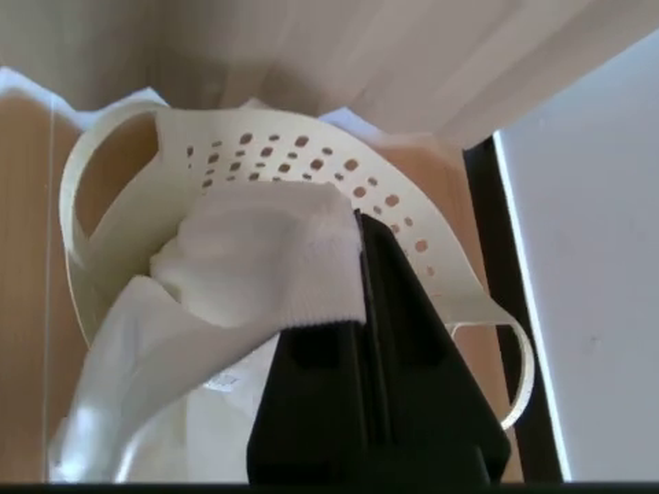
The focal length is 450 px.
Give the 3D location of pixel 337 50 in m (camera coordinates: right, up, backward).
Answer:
(0.011, 0.308, -0.693)

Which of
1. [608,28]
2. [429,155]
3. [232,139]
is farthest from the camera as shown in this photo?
[429,155]

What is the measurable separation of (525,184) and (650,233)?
261mm

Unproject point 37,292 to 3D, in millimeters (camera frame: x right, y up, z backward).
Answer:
(-431, -68, -635)

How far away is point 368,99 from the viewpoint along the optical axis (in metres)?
0.863

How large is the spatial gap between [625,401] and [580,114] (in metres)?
0.502

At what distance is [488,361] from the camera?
927 mm

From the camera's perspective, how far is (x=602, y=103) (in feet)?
2.538

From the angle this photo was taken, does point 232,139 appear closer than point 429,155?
Yes

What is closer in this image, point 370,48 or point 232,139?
point 232,139

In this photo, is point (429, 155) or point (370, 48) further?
point (429, 155)

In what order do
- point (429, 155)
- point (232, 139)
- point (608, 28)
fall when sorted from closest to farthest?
point (232, 139)
point (608, 28)
point (429, 155)

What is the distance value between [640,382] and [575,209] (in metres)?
0.308

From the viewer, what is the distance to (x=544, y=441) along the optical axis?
862mm

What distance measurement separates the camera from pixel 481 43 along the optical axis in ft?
2.304

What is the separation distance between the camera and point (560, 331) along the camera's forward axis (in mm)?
845

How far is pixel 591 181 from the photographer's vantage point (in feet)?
2.603

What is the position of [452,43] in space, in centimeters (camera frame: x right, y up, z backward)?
(19.3, 32.2, -70.3)

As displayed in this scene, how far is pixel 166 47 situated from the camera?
0.646 meters

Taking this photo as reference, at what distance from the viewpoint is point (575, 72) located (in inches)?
30.41

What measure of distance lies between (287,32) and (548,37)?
422 mm

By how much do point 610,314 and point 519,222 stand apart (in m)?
0.253

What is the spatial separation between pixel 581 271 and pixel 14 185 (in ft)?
3.150
